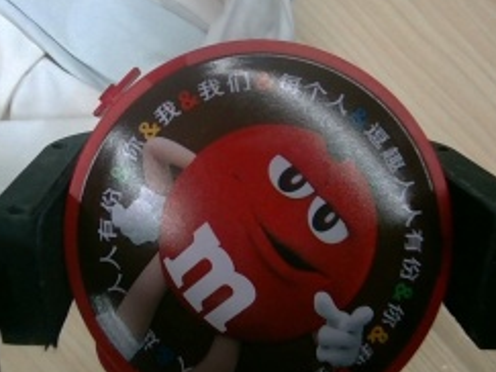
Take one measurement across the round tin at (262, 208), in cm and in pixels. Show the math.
Real size ≈ 6.0 cm
Endpoints: (68, 208), (448, 208)
Apparent size = 448 − 68 = 380 px
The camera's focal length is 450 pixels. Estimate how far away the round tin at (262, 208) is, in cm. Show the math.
Depth = focal length × real size / apparent size = 450 × 6.0 / 380 = 7.1 cm
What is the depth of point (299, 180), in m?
0.07
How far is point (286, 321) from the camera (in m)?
0.07
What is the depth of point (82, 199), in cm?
6.9
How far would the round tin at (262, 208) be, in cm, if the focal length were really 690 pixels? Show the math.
Depth = focal length × real size / apparent size = 690 × 6.0 / 380 = 10.9 cm
